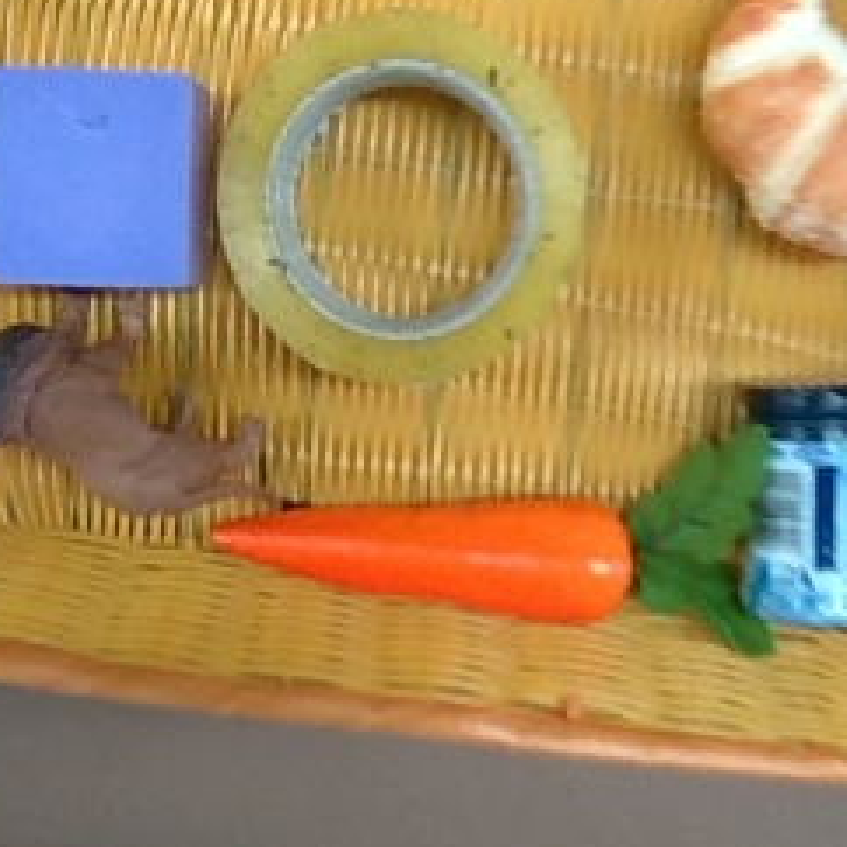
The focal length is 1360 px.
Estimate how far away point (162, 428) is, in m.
0.470
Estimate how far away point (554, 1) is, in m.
0.444
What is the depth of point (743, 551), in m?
0.457
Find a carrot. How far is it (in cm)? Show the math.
Position in the image: (544, 554)
Edges: (246, 560), (631, 560)
Size in the image = 631 - 246 = 385 px
Real size: about 13.0 cm
Distance = focal length * real size / size in the image = 1360 * 13.0 / 385 = 45.9 cm
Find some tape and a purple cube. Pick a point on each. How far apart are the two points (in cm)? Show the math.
Tape: at (351, 61), depth: about 40.0 cm
Purple cube: at (92, 152), depth: about 39.4 cm
Difference in the image plane: about 8.0 cm
Depth difference = 40.0 - 39.4 = 0.6 cm
Distance = sqrt(difference in the image plane^2 + depth difference^2) = sqrt(8.0^2 + 0.6^2) = 8.0 cm
